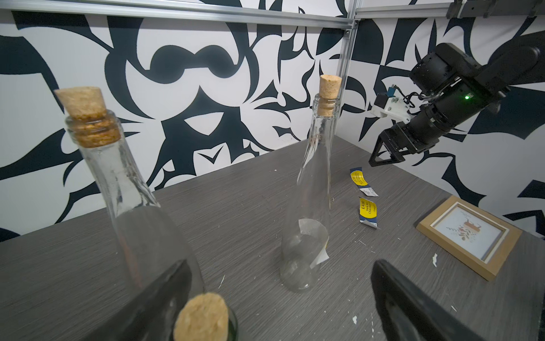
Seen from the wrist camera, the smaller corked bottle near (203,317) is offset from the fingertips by 1.3 inches to the left.
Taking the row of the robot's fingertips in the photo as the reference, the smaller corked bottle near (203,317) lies below it.
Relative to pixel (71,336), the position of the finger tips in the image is higher.
